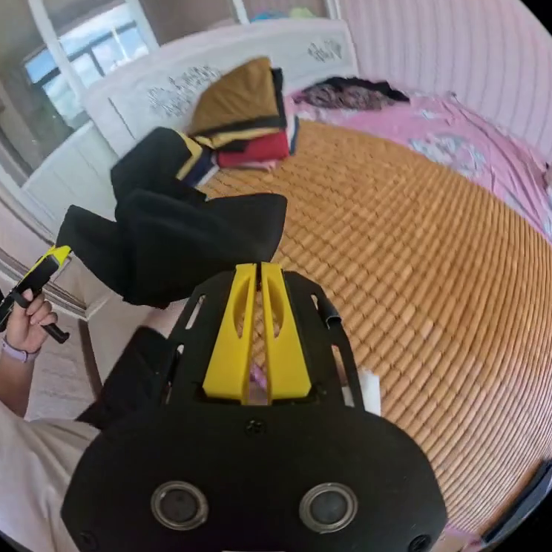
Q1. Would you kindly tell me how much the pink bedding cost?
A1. The photo can't show its price

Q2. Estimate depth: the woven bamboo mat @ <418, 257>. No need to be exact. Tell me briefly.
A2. From where the picture was taken, the woven bamboo mat @ <418, 257> is about 402 mm away.

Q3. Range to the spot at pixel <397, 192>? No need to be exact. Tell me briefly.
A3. Measured from the camera, the spot at pixel <397, 192> is 500 mm away.

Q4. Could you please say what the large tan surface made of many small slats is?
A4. A bamboo sleeping mat

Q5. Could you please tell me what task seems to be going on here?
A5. Folding and stacking clothes

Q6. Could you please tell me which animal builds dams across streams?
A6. The beaver

